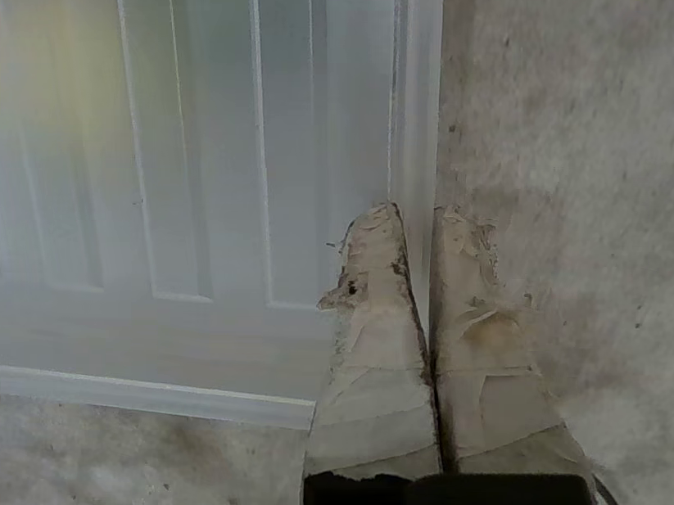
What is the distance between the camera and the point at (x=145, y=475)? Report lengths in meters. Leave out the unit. 0.355
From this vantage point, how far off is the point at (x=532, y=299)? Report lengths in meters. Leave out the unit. 0.269
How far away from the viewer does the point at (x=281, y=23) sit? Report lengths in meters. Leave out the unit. 0.201
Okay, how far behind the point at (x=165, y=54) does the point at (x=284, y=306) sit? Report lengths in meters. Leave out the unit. 0.039
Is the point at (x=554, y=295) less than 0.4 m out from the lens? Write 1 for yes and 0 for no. 1
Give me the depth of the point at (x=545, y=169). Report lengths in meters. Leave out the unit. 0.236
